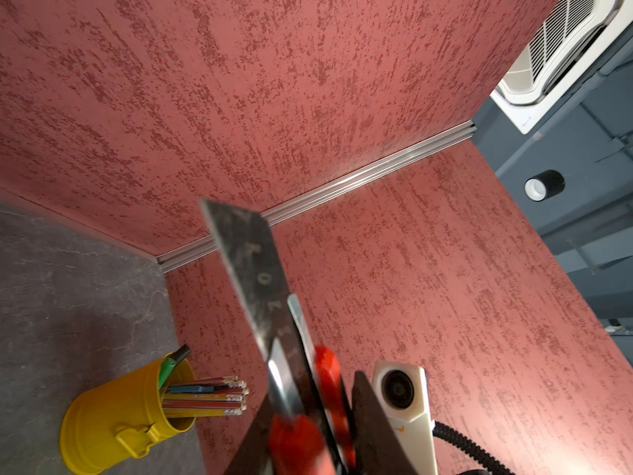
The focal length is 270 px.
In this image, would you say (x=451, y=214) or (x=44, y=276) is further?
(x=451, y=214)

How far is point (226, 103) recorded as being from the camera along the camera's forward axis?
38.7 cm

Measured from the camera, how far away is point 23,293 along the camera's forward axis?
1.075 feet

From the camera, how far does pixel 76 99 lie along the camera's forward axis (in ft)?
1.010

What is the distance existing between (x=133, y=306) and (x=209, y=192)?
0.247 meters

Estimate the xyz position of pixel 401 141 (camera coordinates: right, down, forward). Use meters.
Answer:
(0.227, -0.240, 0.708)

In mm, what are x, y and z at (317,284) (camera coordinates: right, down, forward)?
(4, 114, 691)

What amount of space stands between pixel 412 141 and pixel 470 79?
186 mm

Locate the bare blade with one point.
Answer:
(254, 267)

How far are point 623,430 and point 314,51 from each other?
929 mm

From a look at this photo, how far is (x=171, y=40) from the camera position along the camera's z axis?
292mm

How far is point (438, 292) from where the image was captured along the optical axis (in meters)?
0.669

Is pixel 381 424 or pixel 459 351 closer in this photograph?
pixel 381 424

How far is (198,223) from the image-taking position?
25.25 inches

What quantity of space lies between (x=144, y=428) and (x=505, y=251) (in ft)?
2.636

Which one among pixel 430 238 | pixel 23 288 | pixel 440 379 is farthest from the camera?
pixel 430 238

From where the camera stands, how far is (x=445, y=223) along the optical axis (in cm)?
72.1

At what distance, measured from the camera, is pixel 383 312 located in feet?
2.173
